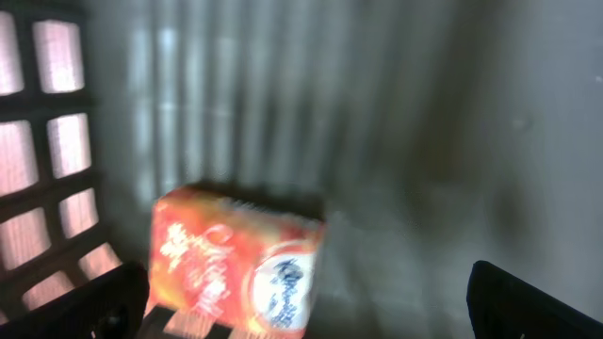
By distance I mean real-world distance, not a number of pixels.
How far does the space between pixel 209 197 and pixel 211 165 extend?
1.6 centimetres

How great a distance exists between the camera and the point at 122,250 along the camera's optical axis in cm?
16.0

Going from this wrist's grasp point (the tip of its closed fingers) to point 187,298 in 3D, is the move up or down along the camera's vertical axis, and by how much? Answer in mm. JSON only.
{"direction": "down", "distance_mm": 24}

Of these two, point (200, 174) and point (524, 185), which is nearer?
point (524, 185)

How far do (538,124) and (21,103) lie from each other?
0.639ft

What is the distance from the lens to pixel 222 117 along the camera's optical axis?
13.9 cm

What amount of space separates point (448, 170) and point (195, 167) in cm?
11.6

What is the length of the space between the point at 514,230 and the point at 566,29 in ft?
0.262

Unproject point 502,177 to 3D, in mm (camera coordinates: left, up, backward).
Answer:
(-83, -3, -126)

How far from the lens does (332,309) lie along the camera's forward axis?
158mm

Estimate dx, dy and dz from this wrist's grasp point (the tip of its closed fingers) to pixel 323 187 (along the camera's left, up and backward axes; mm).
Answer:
(-11, 26, -45)

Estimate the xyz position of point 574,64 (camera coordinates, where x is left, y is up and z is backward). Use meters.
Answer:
(-0.099, 0.039, -0.111)

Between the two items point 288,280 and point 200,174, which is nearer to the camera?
point 288,280

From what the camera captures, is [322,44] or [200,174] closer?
[322,44]

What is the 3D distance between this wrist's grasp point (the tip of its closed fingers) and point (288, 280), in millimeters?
31

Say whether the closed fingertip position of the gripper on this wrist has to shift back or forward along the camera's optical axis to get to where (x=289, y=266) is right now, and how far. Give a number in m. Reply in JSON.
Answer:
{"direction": "forward", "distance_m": 0.028}

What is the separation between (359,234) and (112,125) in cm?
12.8

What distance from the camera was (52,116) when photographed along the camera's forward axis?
0.397 feet

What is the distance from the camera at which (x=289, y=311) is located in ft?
0.416

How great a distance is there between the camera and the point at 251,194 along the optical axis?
14.8 cm

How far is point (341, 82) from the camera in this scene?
0.414ft

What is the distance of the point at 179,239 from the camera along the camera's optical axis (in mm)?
131

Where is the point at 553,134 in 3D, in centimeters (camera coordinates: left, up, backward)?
(-9.8, 1.4, -11.8)

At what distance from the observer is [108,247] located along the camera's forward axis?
155 mm

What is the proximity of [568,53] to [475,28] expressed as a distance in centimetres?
3.4
